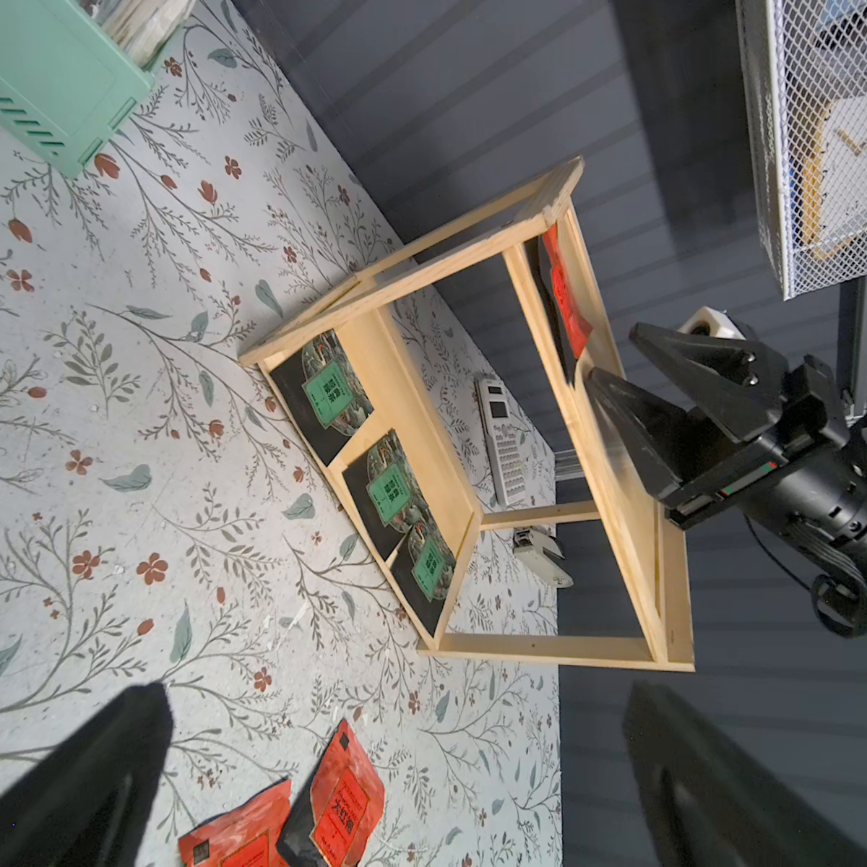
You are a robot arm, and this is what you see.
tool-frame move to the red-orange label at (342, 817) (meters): 0.036 left, 0.300 down, 0.132 forward
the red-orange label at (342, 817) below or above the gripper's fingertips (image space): below
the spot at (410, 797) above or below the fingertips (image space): below
